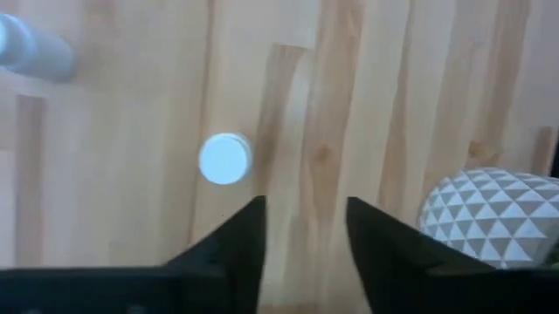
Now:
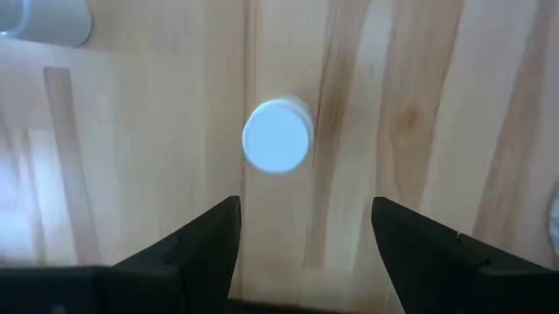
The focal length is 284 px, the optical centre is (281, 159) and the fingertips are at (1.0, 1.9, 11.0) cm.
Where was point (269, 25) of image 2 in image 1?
[223, 80]
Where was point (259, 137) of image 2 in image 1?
[213, 158]
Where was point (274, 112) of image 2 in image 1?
[225, 142]
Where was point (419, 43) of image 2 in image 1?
[328, 103]
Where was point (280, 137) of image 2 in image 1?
[228, 159]
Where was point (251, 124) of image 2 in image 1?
[208, 148]
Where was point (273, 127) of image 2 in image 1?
[224, 151]
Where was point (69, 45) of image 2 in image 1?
[53, 80]
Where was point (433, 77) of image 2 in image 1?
[338, 127]
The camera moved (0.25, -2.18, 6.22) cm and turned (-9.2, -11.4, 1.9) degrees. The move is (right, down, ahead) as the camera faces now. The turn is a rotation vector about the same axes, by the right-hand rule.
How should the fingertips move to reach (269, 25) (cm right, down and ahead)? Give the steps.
In image 1: (223, 80)
Lens distortion: small
Without the rotation = (223, 80) rotated by (9.2, 11.4, -1.9) degrees = (275, 32)
Disparity in y = 32 - 25 = 7 px, too small to triangulate
Depth ≈ 19.8 cm
Right of the camera = (x - centre x) × depth / focal length = (269 - 281) × 19.8 / 284 = -0.8 cm
Down from the camera = (y - centre y) × depth / focal length = (25 - 159) × 19.8 / 284 = -9.3 cm
Offset = (right, down, depth) - fingertips = (-0.8, -9.3, 19.8) - (1.0, 1.9, 11.0) = (-1.8, -11.2, 8.8) cm
Would the fingertips close on that exact spot? no
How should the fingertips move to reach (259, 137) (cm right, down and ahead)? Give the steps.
In image 1: (213, 158)
Lens distortion: small
Without the rotation = (213, 158) rotated by (9.2, 11.4, -1.9) degrees = (270, 114)
Disparity in y = 114 - 137 = -23 px
Pixels from centre = 114 - 159 = -45 px
Depth = (focal length × move down - pixels from centre × move ahead) / disparity = (284 × (-2.18) - (-45) × 6.22) / (-23) = (-619.12 - (-279.9)) / (-23) = -339.22 / (-23) = 14.7 cm
Right of the camera = (x - centre x) × depth / focal length = (259 - 281) × 14.7 / 284 = -1.1 cm
Down from the camera = (y - centre y) × depth / focal length = (137 - 159) × 14.7 / 284 = -1.1 cm
Offset = (right, down, depth) - fingertips = (-1.1, -1.1, 14.7) - (1.0, 1.9, 11.0) = (-2.1, -3.0, 3.7) cm
Would the fingertips close on that exact spot? no
